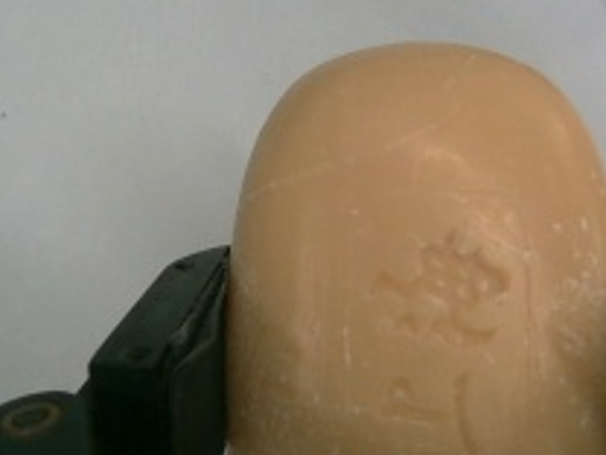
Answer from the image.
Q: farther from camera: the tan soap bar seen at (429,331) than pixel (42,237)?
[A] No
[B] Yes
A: A
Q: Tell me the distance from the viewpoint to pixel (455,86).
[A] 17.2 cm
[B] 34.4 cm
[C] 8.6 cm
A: C
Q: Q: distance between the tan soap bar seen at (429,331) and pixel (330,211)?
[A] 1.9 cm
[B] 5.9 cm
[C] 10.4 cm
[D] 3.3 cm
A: A
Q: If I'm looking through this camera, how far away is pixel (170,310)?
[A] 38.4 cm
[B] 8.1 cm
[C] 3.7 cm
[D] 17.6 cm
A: B
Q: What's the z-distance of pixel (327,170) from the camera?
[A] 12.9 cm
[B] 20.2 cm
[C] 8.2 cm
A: C
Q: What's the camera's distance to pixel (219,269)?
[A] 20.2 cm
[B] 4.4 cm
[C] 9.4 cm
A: C
